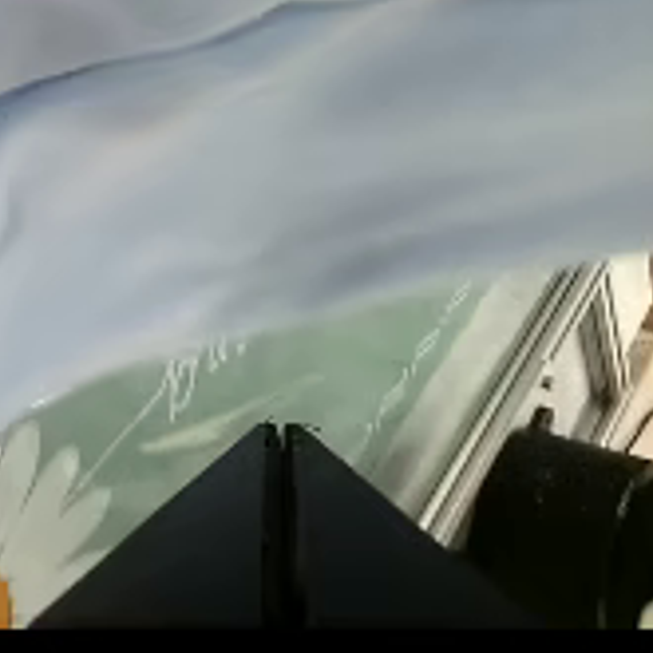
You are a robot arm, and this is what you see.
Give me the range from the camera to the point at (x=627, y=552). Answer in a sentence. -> Looking through the camera, the point at (x=627, y=552) is about 45.6 cm away.
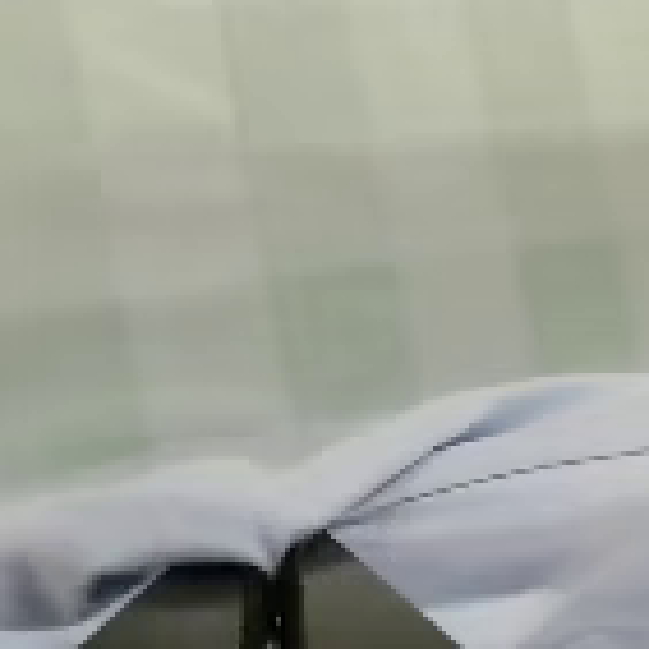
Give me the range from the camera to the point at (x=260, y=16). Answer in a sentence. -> Looking through the camera, the point at (x=260, y=16) is about 29.6 cm away.
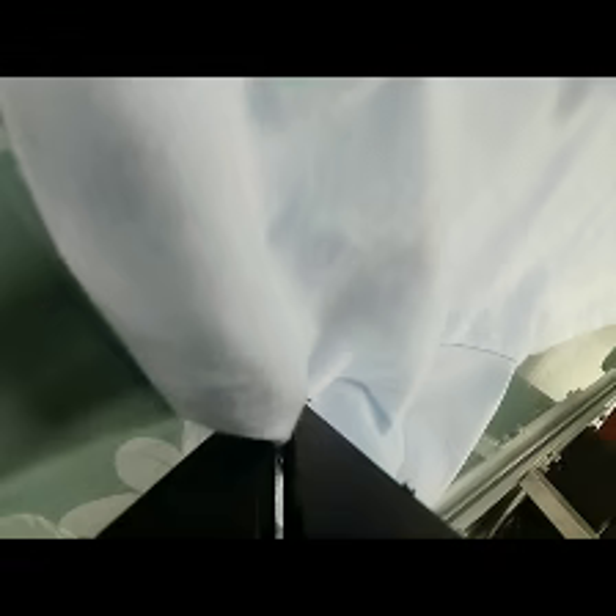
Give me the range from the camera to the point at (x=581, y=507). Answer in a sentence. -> Looking through the camera, the point at (x=581, y=507) is about 60.0 cm away.
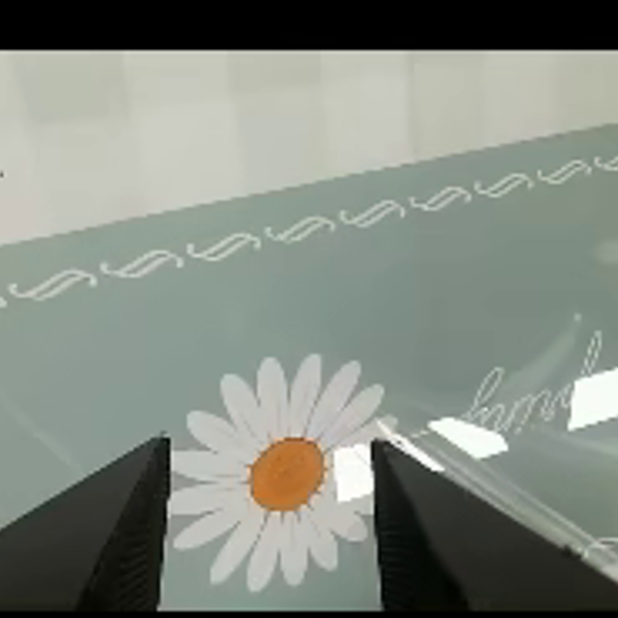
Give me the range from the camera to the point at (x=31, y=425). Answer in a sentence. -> Looking through the camera, the point at (x=31, y=425) is about 30.9 cm away.
